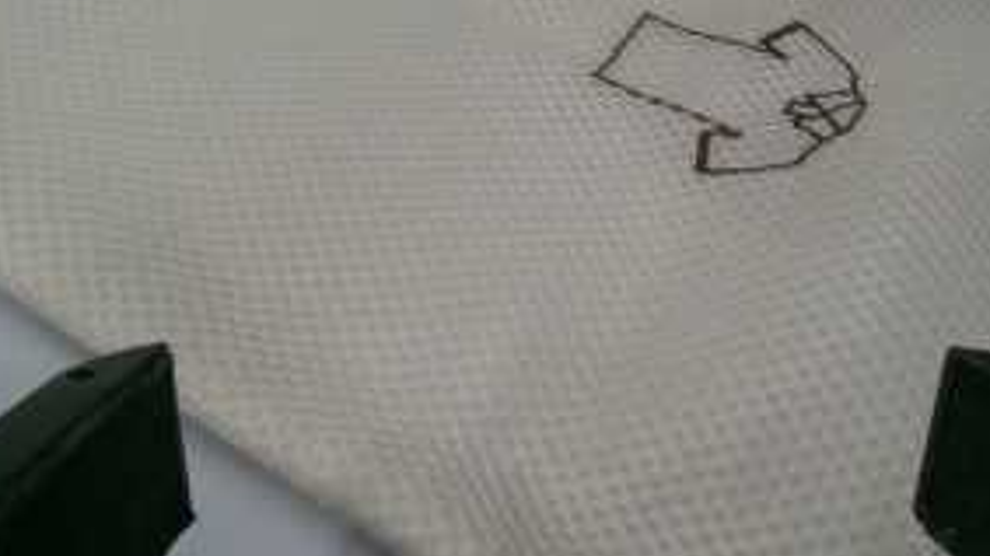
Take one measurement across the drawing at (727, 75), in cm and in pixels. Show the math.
True size ≈ 5.4 cm
Endpoints: (670, 22), (811, 153)
Size in the image = √((811 - 670)² + (153 - 22)²) = 192 px
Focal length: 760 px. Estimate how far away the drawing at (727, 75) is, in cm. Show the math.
Depth = focal length × true size / size in the image = 760 × 5.4 / 192 = 21.4 cm
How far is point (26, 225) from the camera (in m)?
0.167
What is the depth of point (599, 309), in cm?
16.6
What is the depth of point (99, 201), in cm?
17.1
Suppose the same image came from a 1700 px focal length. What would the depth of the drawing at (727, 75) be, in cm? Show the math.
Depth = focal length × true size / size in the image = 1700 × 5.4 / 192 = 47.8 cm
